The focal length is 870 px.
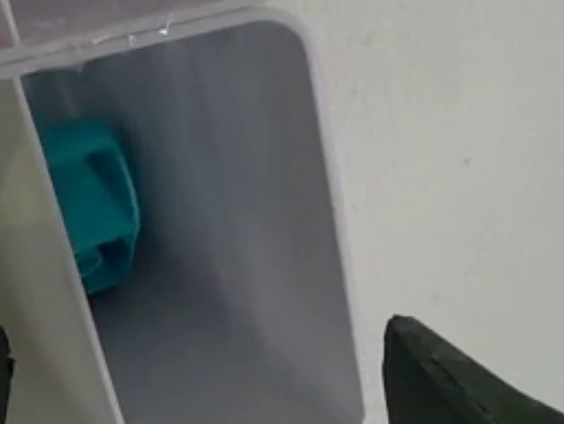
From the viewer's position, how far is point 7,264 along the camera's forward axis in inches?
8.66

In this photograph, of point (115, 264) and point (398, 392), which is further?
point (115, 264)

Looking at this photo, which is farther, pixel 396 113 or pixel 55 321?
pixel 396 113

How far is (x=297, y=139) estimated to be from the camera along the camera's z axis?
16.8 cm

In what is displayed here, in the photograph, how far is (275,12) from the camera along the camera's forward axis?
0.153 meters

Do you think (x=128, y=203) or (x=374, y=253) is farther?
(x=374, y=253)

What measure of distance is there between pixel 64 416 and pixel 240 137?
0.268ft

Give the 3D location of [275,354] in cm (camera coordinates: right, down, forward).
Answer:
(-0.2, 3.4, 20.7)

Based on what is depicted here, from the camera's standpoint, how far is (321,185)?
0.549 feet

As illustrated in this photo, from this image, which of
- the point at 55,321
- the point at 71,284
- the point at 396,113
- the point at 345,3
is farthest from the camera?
the point at 396,113

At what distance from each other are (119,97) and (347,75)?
12.2cm

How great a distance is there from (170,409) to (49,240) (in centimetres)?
5.9

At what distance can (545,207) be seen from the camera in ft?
1.348

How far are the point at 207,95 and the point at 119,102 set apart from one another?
5.0 cm

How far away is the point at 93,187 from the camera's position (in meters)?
0.237

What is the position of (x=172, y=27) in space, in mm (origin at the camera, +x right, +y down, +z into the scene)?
(-19, -32, 150)

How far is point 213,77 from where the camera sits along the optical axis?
184 mm

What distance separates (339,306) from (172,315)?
7.6 cm

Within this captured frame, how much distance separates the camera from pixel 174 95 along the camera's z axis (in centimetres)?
20.4

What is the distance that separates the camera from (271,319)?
0.206 metres

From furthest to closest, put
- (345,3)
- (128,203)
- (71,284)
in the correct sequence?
1. (345,3)
2. (128,203)
3. (71,284)

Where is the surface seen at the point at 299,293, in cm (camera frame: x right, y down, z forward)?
(0.4, 1.8, 19.0)

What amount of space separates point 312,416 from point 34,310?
7.4 centimetres
